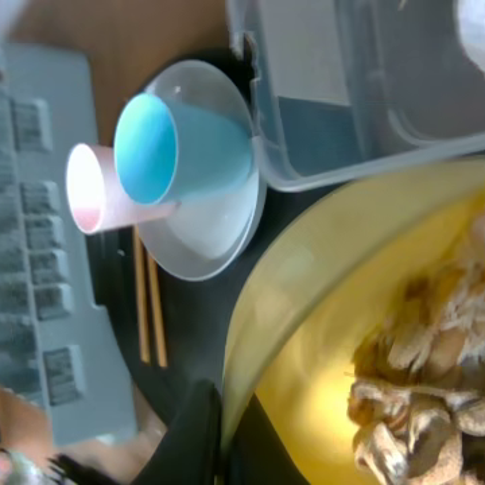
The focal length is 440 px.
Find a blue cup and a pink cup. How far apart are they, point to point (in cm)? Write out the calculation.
Blue cup: at (181, 147), depth ≈ 27.9 cm
Pink cup: at (104, 209), depth ≈ 35.7 cm
Difference in the image plane ≈ 7.8 cm
Depth difference = 35.7 - 27.9 = 7.8 cm
Total distance = √(difference in the image plane² + depth difference²) = √(7.8² + 7.8²) = 11.0 cm
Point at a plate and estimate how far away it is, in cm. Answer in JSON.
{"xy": [196, 240], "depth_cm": 40.7}
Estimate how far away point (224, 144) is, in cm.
31.2
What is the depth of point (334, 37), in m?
0.253
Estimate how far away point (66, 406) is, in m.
0.488
